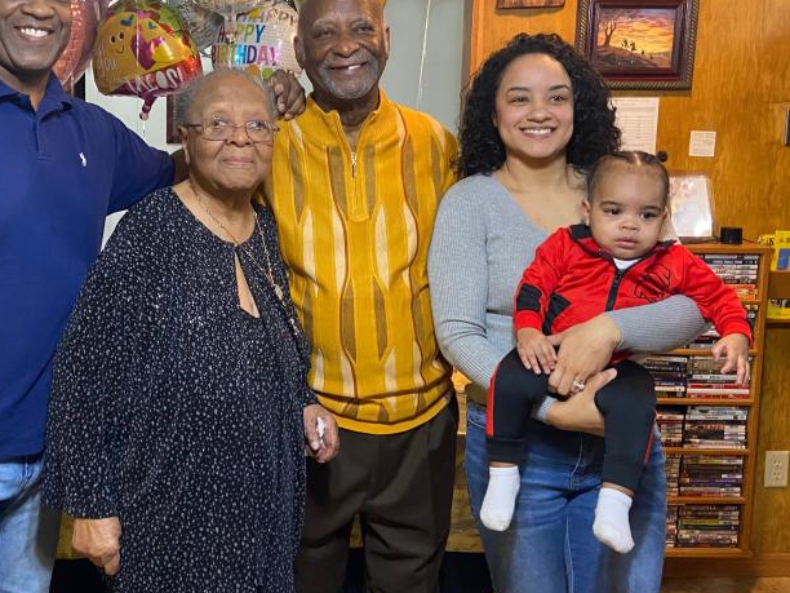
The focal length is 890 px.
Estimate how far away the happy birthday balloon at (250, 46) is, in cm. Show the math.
Opposite edges: (212, 47), (295, 47)
Actual size ≈ 19.3 cm
Size in pixels = 295 - 212 = 83 px
Depth = focal length · actual size / size in pixels = 890 · 19.3 / 83 = 207.0 cm
